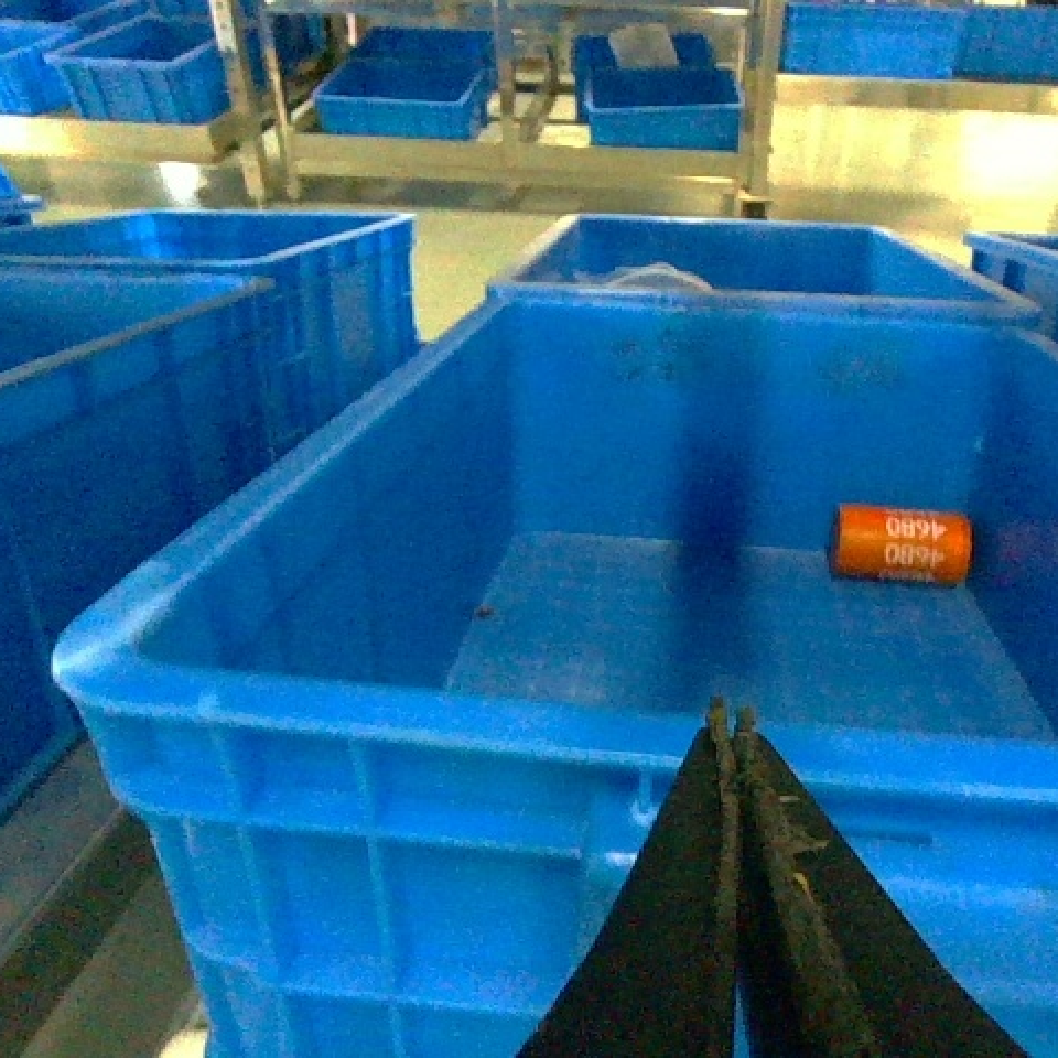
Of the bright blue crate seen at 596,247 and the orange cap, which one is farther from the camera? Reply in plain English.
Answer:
The more distant is the bright blue crate.
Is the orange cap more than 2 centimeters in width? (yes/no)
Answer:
Yes.
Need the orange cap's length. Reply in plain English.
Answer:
Best guess, 8.0 centimeters.
